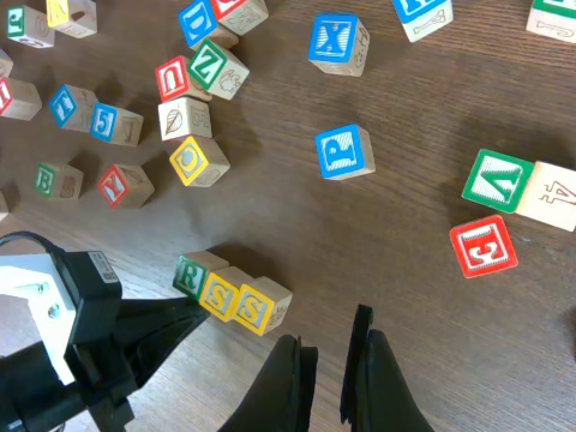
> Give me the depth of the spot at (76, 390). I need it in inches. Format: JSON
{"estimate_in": 10.2}
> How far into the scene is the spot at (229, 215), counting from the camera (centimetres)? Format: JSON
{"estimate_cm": 33.4}
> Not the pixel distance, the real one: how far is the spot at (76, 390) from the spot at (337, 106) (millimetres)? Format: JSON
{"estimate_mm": 264}
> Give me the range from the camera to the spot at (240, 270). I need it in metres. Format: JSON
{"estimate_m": 0.332}
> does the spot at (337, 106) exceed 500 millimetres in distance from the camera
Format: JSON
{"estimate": false}
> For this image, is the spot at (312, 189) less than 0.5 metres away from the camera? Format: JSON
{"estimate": true}
